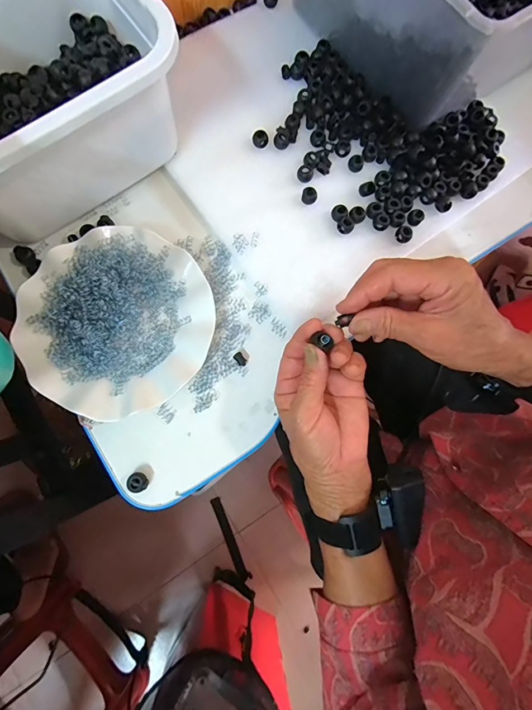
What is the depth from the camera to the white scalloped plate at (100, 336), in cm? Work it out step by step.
Edge pixels: (12, 327), (215, 326)
Real size across the line of sight ≈ 20.0 cm
Size in the image = √((215 − 12)² + (327 − 326)²) = 203 px
Focal length ≈ 350 px
Distance from the camera = focal length × real size ÷ size in the image = 350 × 20.0 ÷ 203 = 34.5 cm
